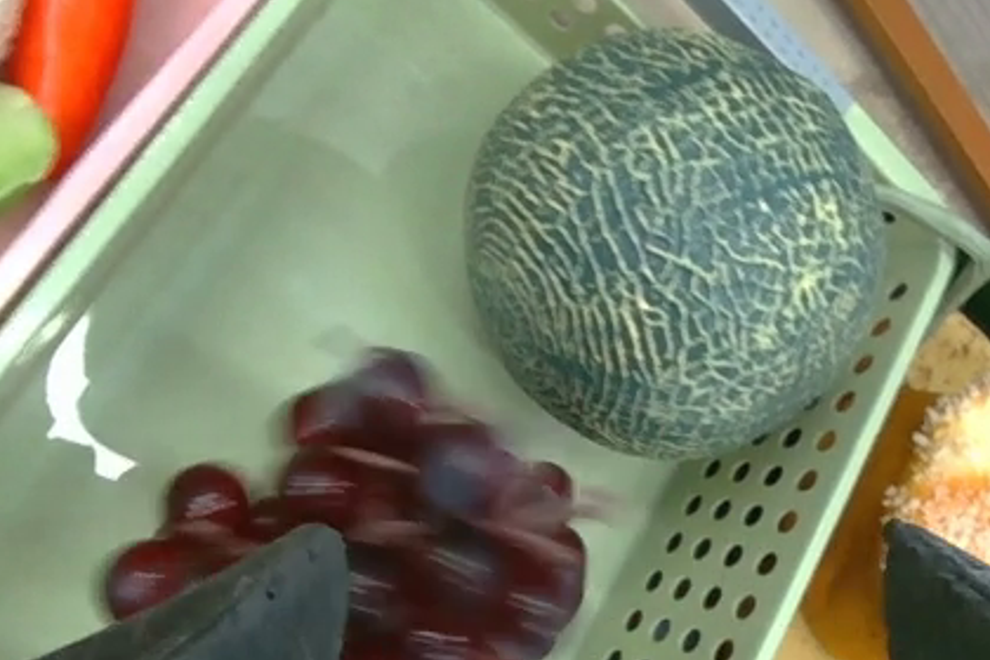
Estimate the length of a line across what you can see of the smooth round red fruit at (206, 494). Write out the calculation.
Real size ≈ 1.8 cm
Opposite edges: (168, 492), (248, 497)
Apparent size = √((248 − 168)² + (497 − 492)²) = 80 px
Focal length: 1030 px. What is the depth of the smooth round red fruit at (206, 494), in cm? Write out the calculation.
Depth = focal length × real size ÷ apparent size = 1030 × 1.8 ÷ 80 = 23.2 cm
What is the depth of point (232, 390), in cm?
29.5
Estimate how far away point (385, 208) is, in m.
0.319
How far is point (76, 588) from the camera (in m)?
0.273
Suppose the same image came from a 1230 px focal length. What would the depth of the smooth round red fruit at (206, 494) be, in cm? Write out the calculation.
Depth = focal length × real size ÷ apparent size = 1230 × 1.8 ÷ 80 = 27.7 cm
